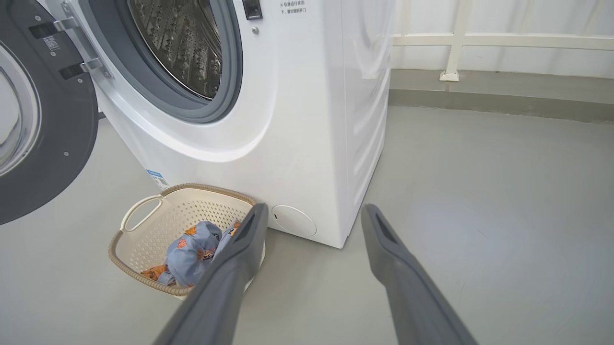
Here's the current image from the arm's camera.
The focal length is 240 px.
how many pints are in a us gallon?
there are 8 pints in a us gallon.
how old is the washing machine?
i can't tell its age from a photo.
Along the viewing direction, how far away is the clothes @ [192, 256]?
46.5 centimetres.
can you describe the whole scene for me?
a white front-loader stands on a smooth grey floor with its round door swung open. a beige basket holding some blue and orange fabric sits in front of it, and a pale railing runs along the back. two dark gripper fingers reach in from the bottom of the view.
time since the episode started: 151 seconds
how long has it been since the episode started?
151 seconds
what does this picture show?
it shows a white front-loading washing machine with its door open, a laundry basket on the floor by it, and two gripper fingers in the foreground.
